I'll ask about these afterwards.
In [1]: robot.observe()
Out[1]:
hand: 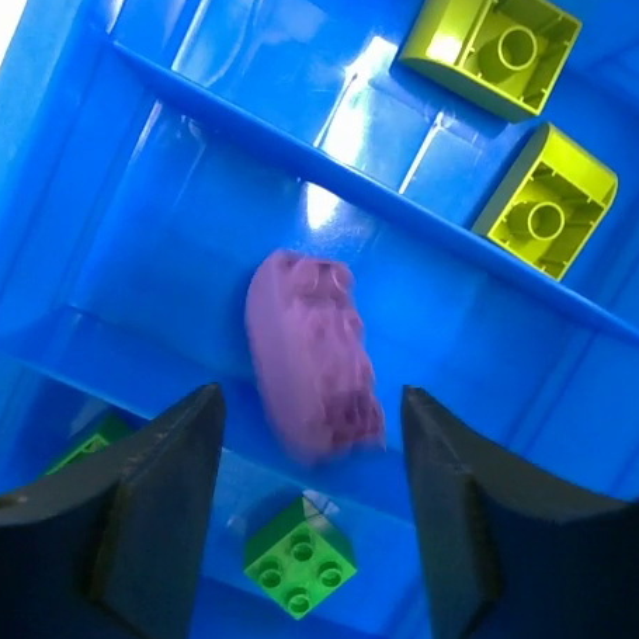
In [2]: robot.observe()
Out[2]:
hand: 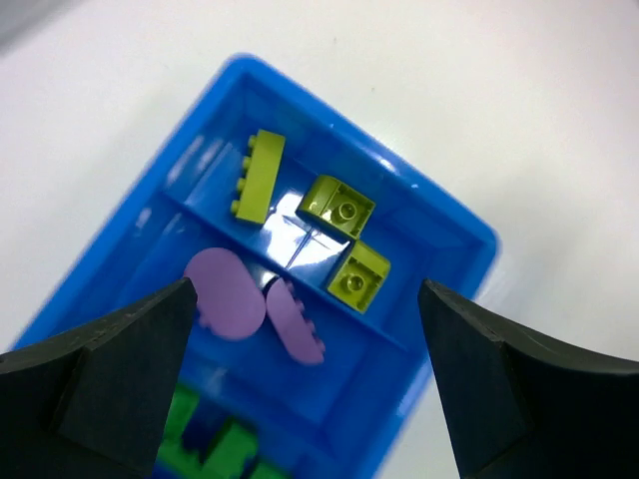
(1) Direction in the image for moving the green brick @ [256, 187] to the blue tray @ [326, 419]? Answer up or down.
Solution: down
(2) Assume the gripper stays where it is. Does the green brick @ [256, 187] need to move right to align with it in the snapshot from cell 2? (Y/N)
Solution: Y
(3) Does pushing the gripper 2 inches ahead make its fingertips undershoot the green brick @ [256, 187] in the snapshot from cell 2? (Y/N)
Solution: Y
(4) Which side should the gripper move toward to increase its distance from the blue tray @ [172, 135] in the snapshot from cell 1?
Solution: right
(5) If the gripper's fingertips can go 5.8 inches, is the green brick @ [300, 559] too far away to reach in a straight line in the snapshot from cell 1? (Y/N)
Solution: N
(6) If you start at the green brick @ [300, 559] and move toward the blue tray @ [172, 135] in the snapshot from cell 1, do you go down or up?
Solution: up
